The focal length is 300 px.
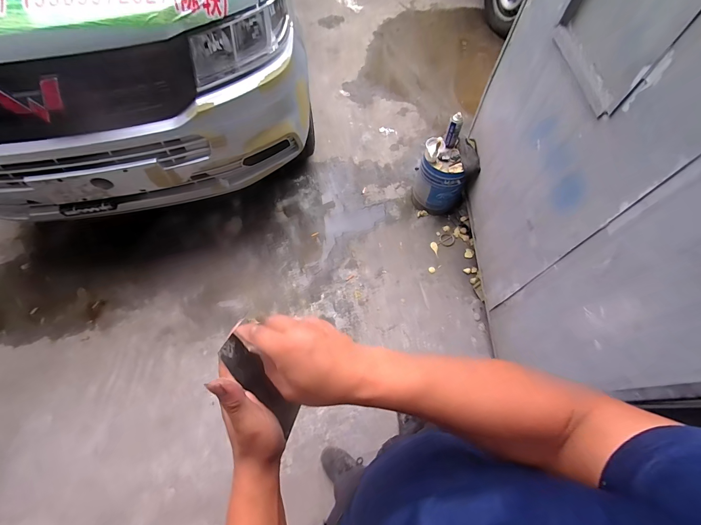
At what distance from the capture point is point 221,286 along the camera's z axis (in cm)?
168.5

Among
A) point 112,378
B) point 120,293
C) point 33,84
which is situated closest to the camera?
point 33,84

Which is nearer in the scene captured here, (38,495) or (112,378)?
(38,495)

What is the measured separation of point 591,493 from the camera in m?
0.208

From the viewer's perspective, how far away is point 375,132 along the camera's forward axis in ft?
7.350

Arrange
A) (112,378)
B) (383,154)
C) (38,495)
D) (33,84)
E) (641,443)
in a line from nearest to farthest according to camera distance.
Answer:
(641,443), (33,84), (38,495), (112,378), (383,154)

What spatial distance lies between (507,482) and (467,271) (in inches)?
61.59

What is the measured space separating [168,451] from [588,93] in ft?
6.241

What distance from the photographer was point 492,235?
1.393 metres

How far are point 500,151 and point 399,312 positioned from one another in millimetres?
870

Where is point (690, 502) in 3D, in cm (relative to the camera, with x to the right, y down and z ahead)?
(19.9, 14.0, 17.7)

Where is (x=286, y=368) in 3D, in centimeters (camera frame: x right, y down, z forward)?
(-5.7, 9.5, 27.1)

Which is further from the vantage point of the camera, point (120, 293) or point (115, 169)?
point (120, 293)

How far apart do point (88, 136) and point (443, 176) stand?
5.013 feet

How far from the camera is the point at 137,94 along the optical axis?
3.311 ft

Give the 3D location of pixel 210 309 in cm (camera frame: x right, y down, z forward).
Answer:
(-74.4, 24.8, 161.3)

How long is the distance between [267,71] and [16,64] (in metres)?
0.705

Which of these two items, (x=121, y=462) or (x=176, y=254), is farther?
(x=176, y=254)

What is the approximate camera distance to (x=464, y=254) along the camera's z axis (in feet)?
5.828

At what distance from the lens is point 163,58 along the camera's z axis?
953mm

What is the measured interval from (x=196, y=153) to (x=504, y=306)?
1.390 meters

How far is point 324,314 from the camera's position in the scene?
5.102 ft

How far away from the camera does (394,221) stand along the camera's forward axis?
1.844m
